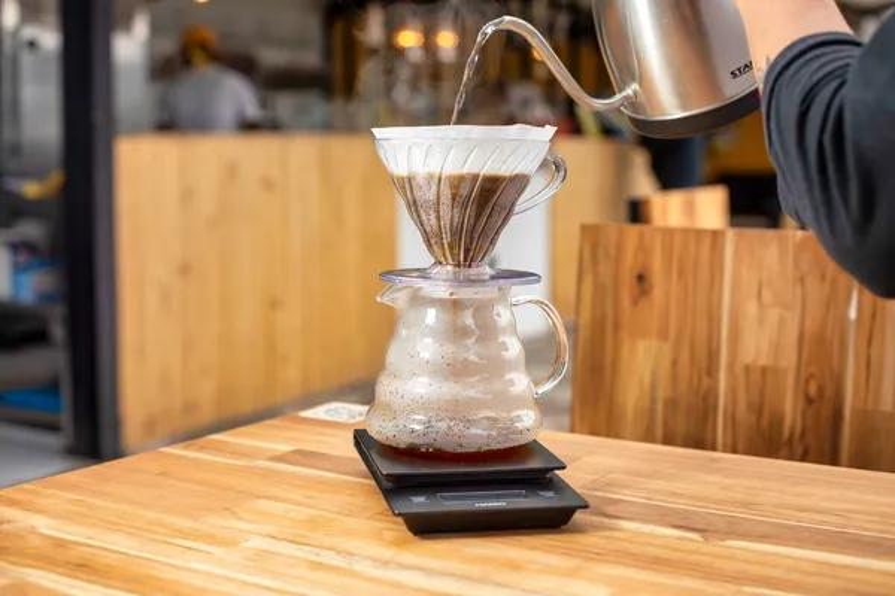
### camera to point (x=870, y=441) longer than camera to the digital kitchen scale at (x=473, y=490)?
yes

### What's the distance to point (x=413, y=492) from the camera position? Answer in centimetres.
Maybe 121.5 cm.

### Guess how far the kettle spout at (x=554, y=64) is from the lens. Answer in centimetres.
Estimated at 128.1 cm.

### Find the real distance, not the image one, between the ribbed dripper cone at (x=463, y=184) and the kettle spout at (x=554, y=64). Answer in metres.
The distance is about 0.108 m.

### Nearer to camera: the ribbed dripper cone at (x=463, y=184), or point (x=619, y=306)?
The ribbed dripper cone at (x=463, y=184), I think.

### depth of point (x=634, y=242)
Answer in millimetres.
It's 1678 mm away.

